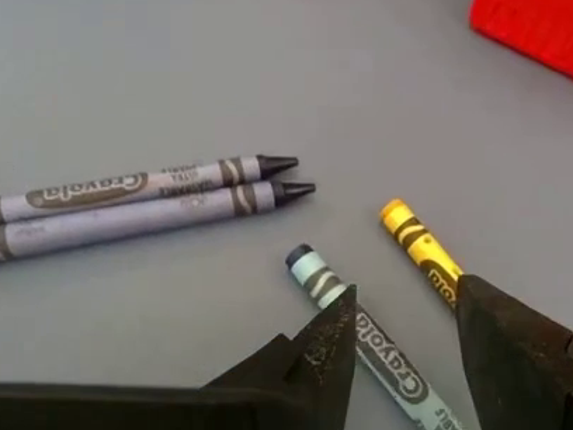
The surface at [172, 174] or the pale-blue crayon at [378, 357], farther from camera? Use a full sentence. Of the surface at [172, 174] and the pale-blue crayon at [378, 357], the one with the larger depth is the surface at [172, 174].
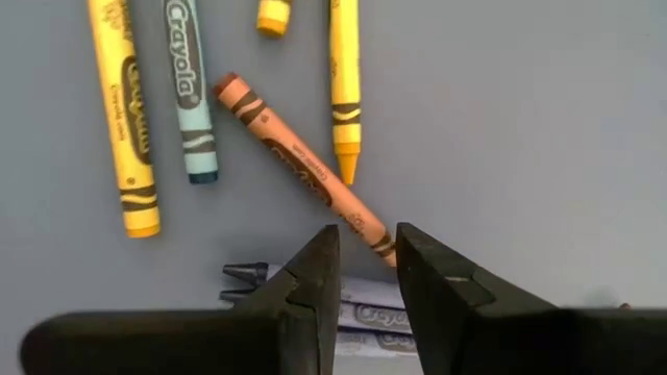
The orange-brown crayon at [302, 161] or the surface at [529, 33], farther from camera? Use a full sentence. Of the orange-brown crayon at [302, 161] and the surface at [529, 33], the one with the larger depth is the surface at [529, 33].
